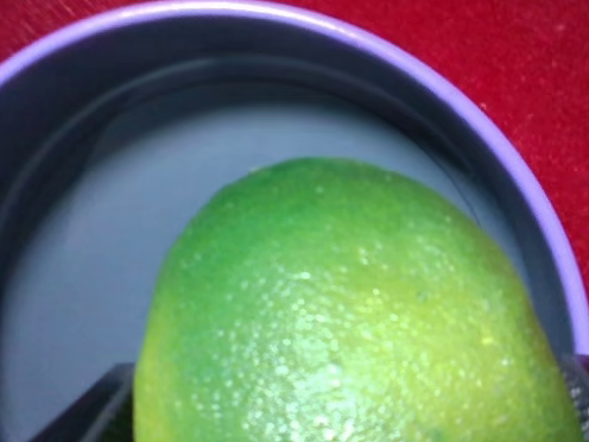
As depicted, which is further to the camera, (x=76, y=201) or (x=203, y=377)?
(x=76, y=201)

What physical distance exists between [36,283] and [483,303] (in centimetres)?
12.7

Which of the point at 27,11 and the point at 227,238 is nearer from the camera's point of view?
the point at 227,238

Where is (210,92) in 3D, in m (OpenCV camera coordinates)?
(-0.020, -0.031, 0.173)

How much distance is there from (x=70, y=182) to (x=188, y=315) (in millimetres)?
98

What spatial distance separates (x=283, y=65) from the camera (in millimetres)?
167

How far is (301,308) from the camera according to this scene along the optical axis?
3.44 inches

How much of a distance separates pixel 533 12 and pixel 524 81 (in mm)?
16

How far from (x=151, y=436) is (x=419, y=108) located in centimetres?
9.3

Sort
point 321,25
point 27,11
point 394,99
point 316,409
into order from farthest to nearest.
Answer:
point 27,11 → point 394,99 → point 321,25 → point 316,409

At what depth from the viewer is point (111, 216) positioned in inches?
7.06

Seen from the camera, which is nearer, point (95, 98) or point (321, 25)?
point (321, 25)

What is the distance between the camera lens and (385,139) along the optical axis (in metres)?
0.170

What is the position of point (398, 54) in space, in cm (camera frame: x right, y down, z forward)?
(1.9, -3.1, 13.5)

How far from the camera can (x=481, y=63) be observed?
16.7cm

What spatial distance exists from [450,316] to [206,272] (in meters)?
0.032

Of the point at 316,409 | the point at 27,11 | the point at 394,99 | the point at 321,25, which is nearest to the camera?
the point at 316,409

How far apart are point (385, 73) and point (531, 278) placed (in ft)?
0.171

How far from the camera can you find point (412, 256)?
9.2cm

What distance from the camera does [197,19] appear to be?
14.0cm

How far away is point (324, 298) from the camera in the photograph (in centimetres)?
8.8

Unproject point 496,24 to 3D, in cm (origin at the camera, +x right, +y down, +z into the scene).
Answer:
(4.7, -4.5, 16.7)

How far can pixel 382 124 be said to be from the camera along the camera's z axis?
169 mm
